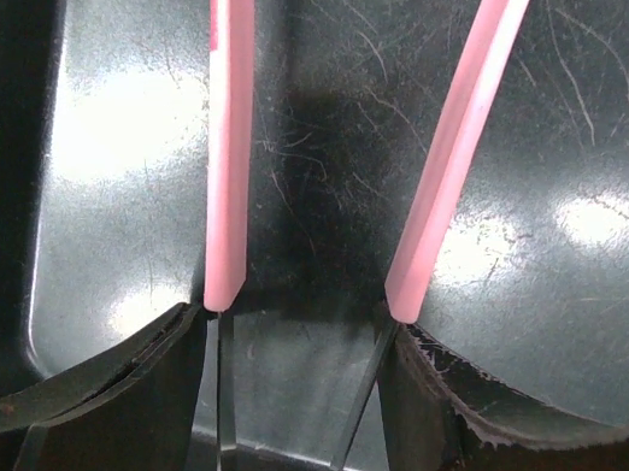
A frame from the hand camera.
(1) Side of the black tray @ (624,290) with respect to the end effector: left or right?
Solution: right
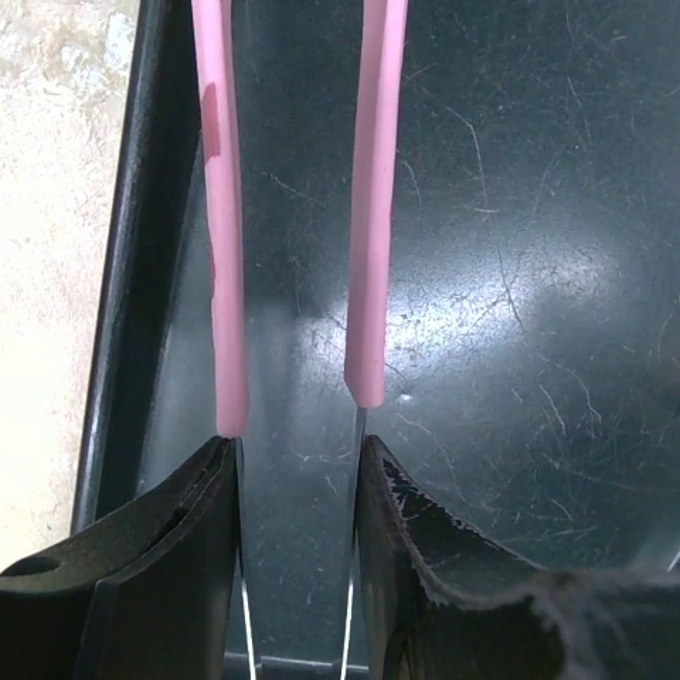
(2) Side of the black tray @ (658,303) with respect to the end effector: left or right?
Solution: right
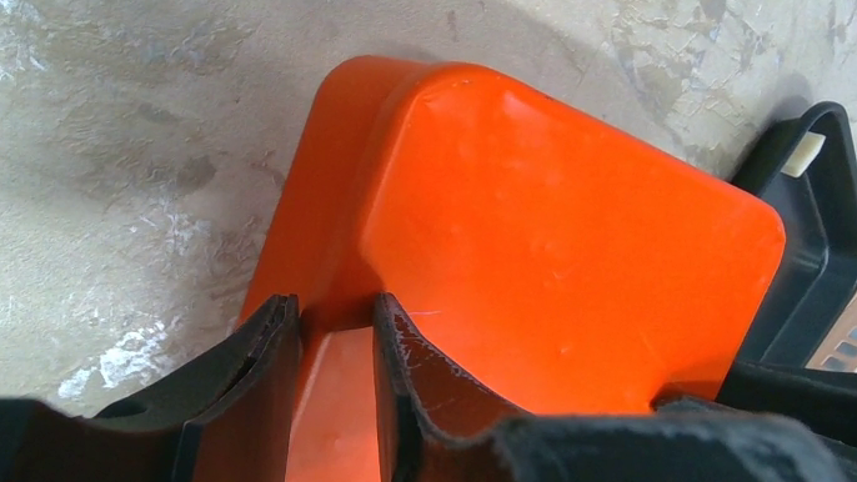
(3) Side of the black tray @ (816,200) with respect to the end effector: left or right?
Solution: right
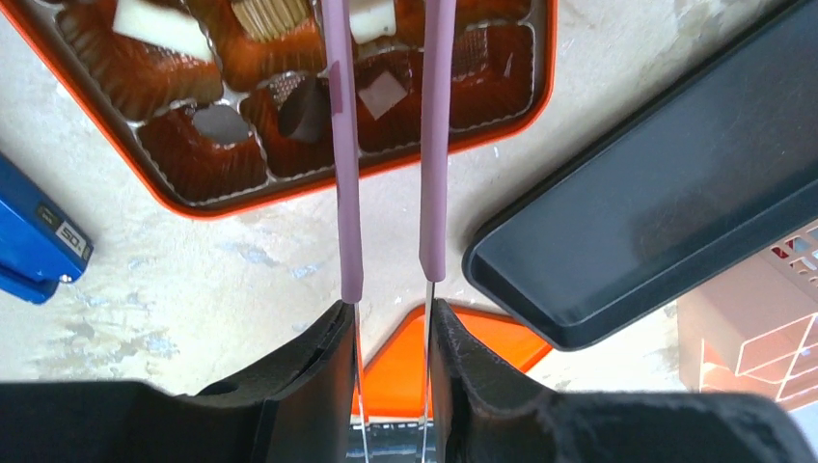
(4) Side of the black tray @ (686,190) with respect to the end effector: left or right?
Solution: right
